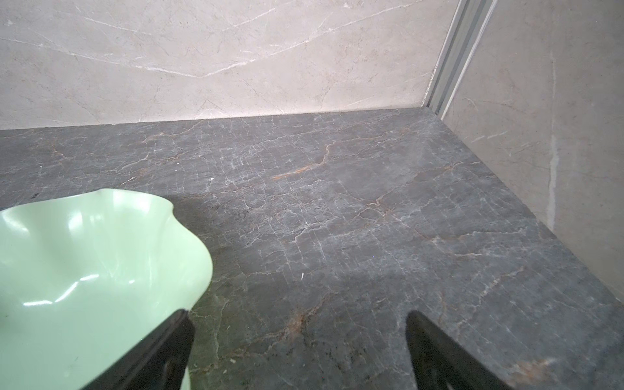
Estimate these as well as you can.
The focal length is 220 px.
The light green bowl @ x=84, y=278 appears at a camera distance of 19 cm.
